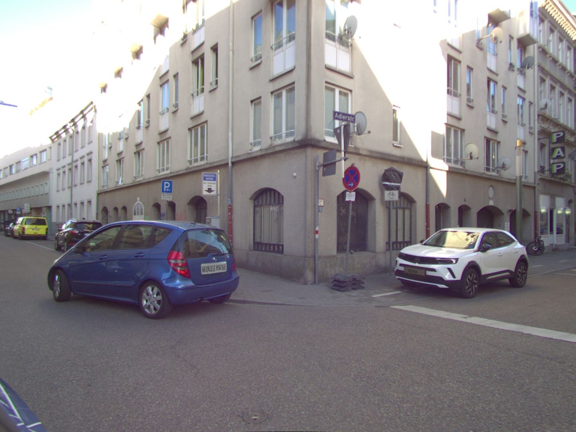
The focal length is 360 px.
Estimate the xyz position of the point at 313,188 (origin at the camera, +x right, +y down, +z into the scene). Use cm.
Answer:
(67, -68, 930)

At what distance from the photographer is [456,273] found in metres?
7.72

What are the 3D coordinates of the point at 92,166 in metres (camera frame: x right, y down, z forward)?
(-14.50, -3.57, 26.68)

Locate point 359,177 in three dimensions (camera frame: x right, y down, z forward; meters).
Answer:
(1.68, -0.88, 8.45)

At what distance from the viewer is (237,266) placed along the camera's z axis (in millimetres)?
6385

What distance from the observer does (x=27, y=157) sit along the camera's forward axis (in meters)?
43.9

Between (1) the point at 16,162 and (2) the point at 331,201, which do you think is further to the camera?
(1) the point at 16,162

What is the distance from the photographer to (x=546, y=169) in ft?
66.0

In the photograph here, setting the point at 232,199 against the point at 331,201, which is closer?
the point at 331,201

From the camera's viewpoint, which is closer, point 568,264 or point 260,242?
point 260,242

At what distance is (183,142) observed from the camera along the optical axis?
14.9 meters

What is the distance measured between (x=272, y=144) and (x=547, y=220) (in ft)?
59.9

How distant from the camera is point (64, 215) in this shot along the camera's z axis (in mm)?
33086

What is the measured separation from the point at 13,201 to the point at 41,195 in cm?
1290

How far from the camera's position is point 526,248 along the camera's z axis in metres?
9.59

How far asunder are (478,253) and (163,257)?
6.88 meters

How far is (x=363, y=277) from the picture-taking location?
10.4m

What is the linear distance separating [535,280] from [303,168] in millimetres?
8009

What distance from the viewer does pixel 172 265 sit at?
217 inches

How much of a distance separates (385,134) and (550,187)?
14930 mm

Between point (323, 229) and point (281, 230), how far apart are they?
1.44 meters

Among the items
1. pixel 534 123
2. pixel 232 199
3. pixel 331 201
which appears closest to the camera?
pixel 331 201

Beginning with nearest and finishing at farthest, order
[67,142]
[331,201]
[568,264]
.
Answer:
[331,201] < [568,264] < [67,142]
